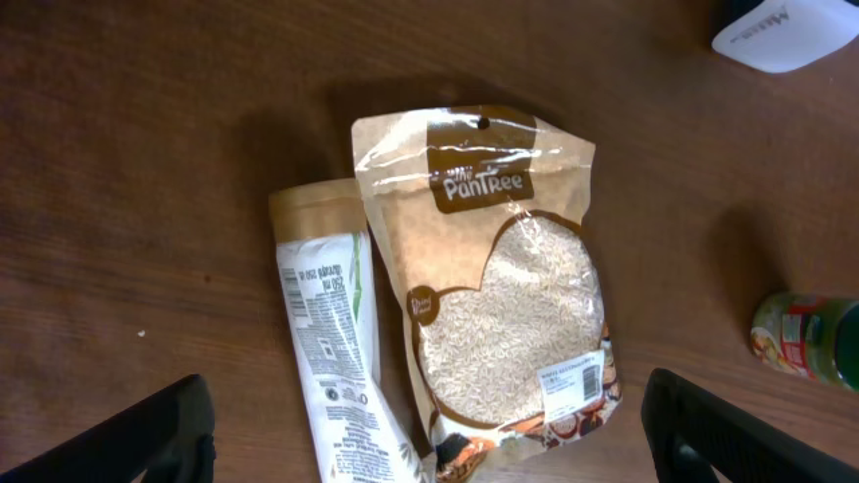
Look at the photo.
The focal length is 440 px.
If the image is cropped to the columns between its left edge and the PanTree rice pouch's center, is the green-lidded jar's center inside the crop?
Answer:
no
Suppose the robot picks up the PanTree rice pouch, then the green-lidded jar. Which way does its hand move between the picks, right or left?
Answer:
right
